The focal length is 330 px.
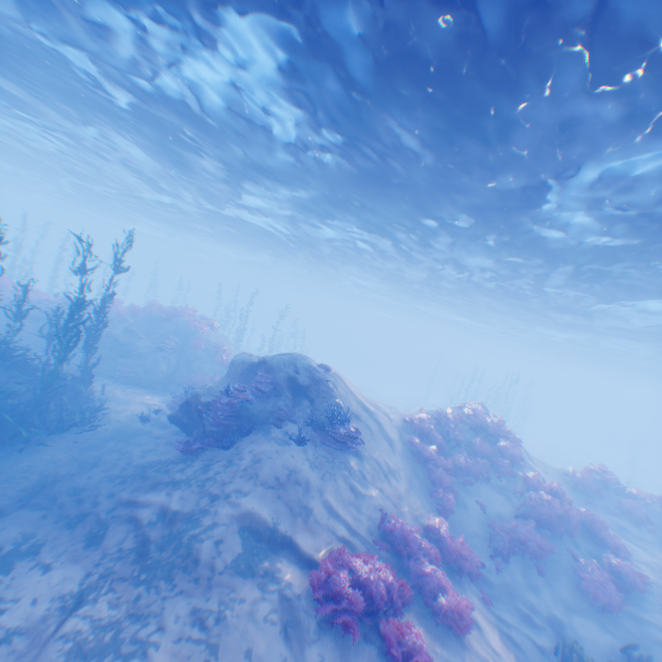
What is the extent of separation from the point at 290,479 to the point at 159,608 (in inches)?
151

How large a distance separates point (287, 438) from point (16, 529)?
6680 mm

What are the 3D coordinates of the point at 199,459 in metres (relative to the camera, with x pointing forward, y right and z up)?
(9.67, -3.85, -3.76)

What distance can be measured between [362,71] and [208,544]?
39.7 ft

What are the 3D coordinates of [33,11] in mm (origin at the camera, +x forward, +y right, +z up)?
(10172, -9139, 9806)

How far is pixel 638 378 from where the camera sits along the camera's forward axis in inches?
1845

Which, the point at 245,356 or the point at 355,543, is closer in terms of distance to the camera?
the point at 355,543

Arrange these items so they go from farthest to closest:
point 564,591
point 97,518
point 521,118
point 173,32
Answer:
point 564,591
point 173,32
point 521,118
point 97,518

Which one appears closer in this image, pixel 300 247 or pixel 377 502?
pixel 377 502

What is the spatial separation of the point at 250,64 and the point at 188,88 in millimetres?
3458

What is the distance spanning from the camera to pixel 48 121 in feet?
61.4

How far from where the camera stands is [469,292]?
2798cm

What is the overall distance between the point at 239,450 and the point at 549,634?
35.2 ft

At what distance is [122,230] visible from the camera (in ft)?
194

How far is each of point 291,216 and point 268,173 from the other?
228 inches

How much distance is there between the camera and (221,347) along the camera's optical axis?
74.3ft

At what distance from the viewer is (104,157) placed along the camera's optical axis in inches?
867

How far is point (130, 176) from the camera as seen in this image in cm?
2447

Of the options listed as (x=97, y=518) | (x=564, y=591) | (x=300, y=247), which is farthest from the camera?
(x=300, y=247)

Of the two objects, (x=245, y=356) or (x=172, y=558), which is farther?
(x=245, y=356)

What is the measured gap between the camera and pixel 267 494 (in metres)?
8.67

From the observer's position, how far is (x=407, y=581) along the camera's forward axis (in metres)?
8.46

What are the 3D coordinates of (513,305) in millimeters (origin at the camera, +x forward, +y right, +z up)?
(27906, 15392, 2137)
